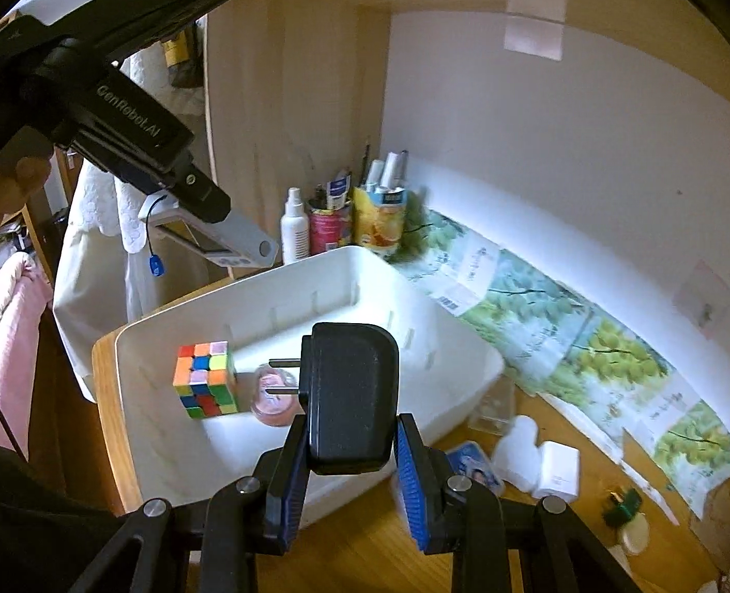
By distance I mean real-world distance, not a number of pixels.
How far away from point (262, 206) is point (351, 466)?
1.395 ft

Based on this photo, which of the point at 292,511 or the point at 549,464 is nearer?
the point at 292,511

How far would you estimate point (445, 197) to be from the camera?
1.549 feet

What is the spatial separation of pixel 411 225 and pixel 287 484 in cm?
52.1

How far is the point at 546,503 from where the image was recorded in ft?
0.188

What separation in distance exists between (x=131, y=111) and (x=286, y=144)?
36.5 centimetres

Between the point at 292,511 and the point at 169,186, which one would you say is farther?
the point at 169,186

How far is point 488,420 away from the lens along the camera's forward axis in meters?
0.288

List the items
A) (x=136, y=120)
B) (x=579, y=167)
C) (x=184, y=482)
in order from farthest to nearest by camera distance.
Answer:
(x=579, y=167) > (x=184, y=482) > (x=136, y=120)

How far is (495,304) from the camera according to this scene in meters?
0.465

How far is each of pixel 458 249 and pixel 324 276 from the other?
0.736ft

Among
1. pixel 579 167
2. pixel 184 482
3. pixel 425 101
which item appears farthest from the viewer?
pixel 425 101

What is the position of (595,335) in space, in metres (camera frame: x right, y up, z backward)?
(0.309, -0.040, -0.343)

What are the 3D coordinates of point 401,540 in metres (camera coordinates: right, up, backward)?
(0.032, -0.198, -0.205)

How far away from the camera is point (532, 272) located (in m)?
0.397

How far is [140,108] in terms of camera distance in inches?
3.35

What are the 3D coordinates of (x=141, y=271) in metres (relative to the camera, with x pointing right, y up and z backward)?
(-0.373, 0.055, -0.443)

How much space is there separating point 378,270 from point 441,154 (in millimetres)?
225

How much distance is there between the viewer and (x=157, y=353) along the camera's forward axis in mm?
291

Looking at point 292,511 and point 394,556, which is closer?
point 292,511

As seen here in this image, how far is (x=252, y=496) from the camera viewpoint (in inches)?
2.48

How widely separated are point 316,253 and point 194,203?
36.2 centimetres

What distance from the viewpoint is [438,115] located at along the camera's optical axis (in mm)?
420
